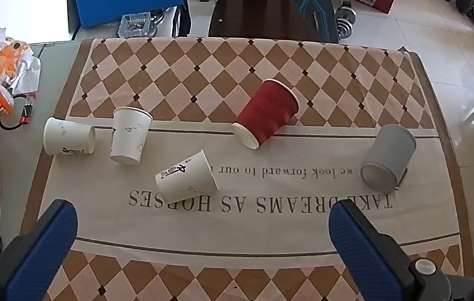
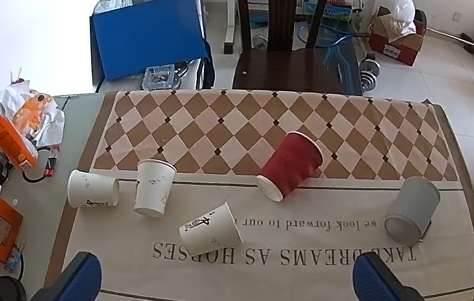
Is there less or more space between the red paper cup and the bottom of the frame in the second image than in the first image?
Less.
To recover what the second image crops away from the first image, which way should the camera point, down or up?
Down.
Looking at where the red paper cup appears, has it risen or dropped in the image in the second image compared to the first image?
Dropped.
